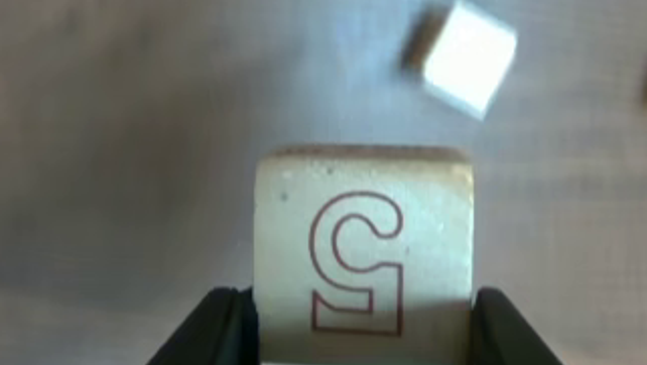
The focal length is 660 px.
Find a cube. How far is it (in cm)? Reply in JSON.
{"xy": [365, 206], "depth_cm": 9.1}
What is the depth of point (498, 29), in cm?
26.4
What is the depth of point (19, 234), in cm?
27.1
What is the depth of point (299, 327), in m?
0.091
